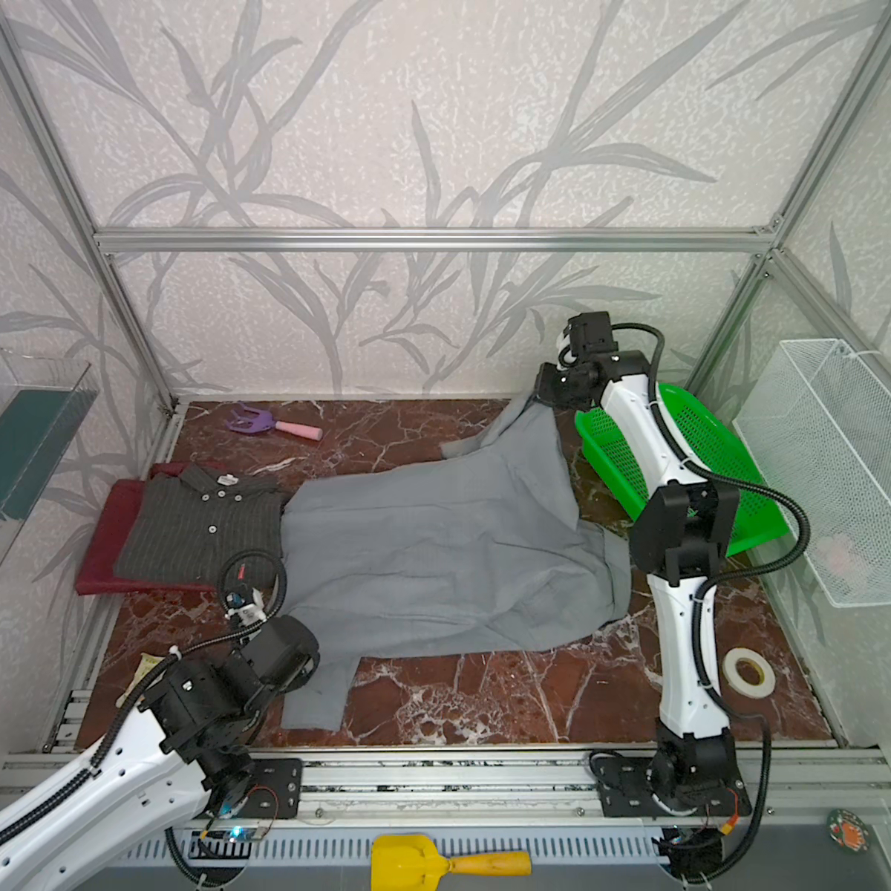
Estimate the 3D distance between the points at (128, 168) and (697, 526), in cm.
100.7
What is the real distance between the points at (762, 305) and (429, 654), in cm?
90.8
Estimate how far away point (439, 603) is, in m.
0.88
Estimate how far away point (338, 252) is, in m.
1.01
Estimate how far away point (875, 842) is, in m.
0.72
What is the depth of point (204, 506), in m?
0.99
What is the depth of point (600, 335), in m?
0.82
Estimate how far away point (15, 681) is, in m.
0.80
